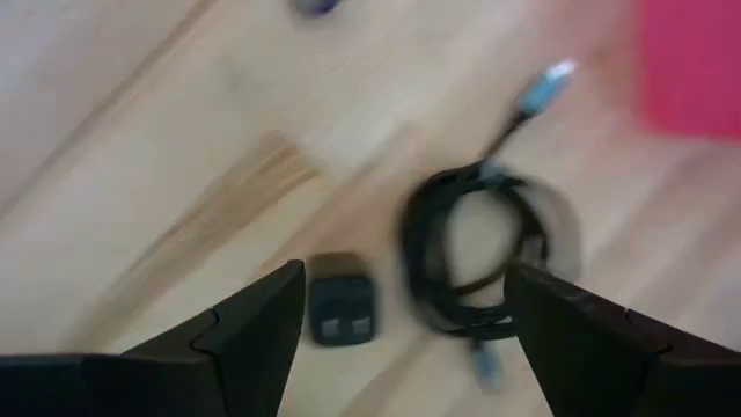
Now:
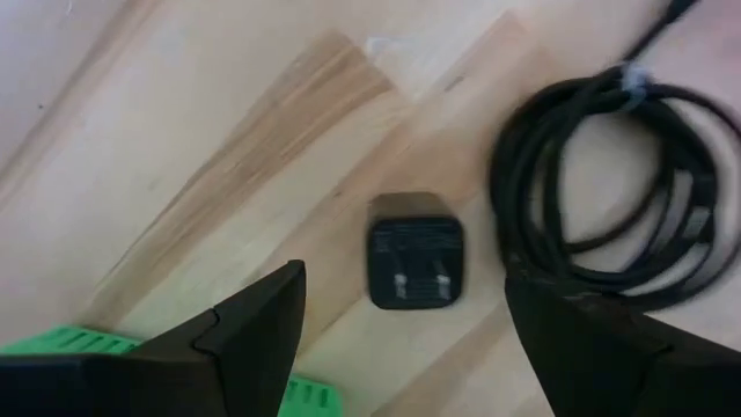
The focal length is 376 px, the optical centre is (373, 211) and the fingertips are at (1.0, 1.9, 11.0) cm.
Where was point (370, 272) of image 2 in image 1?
[312, 317]
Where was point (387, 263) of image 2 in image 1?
[324, 310]
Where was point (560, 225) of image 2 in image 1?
[447, 276]
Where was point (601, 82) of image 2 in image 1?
[471, 172]
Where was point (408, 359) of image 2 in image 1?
[343, 388]
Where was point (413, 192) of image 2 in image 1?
[341, 253]
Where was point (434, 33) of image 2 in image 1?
[352, 134]
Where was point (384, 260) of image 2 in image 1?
[322, 307]
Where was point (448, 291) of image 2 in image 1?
[369, 329]
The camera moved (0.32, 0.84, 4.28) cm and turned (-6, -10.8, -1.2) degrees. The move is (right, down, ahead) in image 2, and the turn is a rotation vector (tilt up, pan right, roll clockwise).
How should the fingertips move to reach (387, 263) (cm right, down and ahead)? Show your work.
Same point in image 1: (324, 310)
Lens distortion: small
With the camera's turn undone = (324, 310) rotated by (6, 10.8, 1.2) degrees = (394, 268)
Disparity in x = 394 - 387 = 7 px, too small to triangulate
Depth by eye ≈ 11.8 cm
Right of the camera = (x - centre x) · depth / focal length = (387 - 373) · 11.8 / 376 = 0.4 cm
Down from the camera = (y - centre y) · depth / focal length = (263 - 211) · 11.8 / 376 = 1.6 cm
Offset = (right, down, depth) - fingertips = (0.4, 1.6, 11.8) - (1.0, 1.9, 11.0) = (-0.6, -0.3, 0.8) cm
Between the fingers? maybe
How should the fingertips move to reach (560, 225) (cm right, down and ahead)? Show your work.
Same point in image 1: (447, 276)
Lens distortion: small
With the camera's turn undone = (447, 276) rotated by (6, 10.8, 1.2) degrees = (522, 241)
Disparity in x = 522 - 560 = -38 px
Pixels from centre = 522 - 373 = 149 px
Depth = (focal length · move right - pixels from centre · move ahead) / disparity = (376 · 0.32 - 149 · 4.28) / (-38) = (120.32 - 637.72) / (-38) = -517.4 / (-38) = 13.6 cm
Right of the camera = (x - centre x) · depth / focal length = (560 - 373) · 13.6 / 376 = 6.8 cm
Down from the camera = (y - centre y) · depth / focal length = (225 - 211) · 13.6 / 376 = 0.5 cm
Offset = (right, down, depth) - fingertips = (6.8, 0.5, 13.6) - (1.0, 1.9, 11.0) = (5.8, -1.4, 2.6) cm
Between the fingers? no
